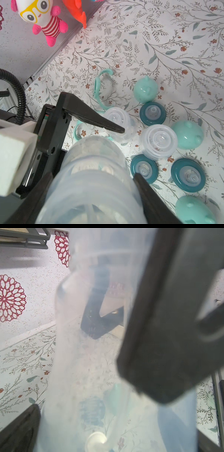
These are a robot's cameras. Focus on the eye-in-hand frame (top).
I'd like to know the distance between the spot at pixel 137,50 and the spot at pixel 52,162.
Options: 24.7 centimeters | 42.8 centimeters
42.8 centimeters
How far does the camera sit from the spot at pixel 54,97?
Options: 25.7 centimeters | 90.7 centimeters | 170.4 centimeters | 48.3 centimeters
48.3 centimeters
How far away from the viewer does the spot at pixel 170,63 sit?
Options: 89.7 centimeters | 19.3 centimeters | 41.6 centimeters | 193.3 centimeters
41.6 centimeters
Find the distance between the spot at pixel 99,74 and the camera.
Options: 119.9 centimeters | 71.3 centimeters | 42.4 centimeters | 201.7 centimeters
42.4 centimeters
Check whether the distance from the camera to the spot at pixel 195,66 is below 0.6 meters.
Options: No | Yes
Yes
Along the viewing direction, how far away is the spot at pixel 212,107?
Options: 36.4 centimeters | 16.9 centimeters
36.4 centimeters
